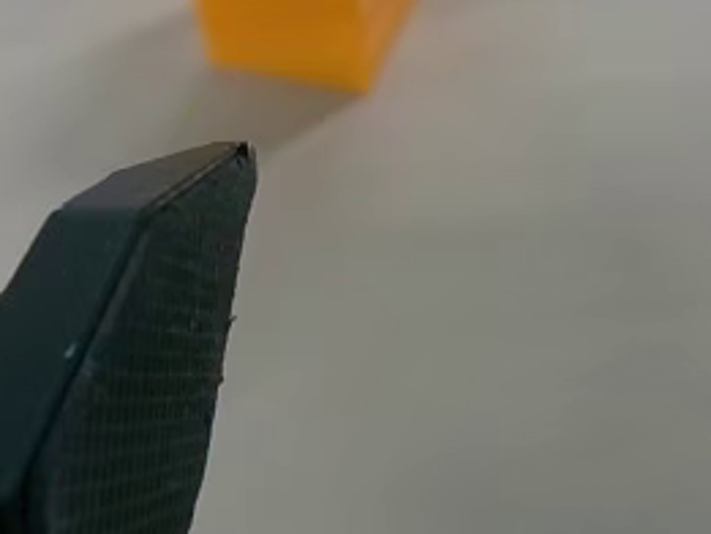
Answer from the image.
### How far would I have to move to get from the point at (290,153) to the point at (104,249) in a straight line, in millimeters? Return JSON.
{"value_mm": 106}

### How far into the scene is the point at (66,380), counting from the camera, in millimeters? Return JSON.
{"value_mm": 66}

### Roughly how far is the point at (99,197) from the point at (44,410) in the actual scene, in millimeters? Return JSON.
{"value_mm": 23}

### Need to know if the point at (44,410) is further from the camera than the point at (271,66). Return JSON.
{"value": false}

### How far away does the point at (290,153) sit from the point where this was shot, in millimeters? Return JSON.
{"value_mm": 179}

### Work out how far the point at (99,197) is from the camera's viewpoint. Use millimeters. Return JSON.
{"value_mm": 83}

